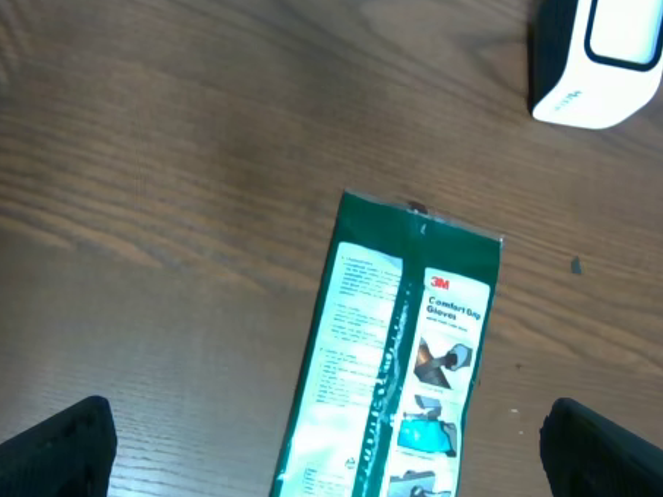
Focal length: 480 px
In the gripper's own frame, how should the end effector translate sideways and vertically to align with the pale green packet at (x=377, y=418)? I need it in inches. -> 1.5in to the right, then 7.3in down
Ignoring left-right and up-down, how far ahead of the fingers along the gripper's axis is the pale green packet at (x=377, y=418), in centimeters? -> About 18.7cm
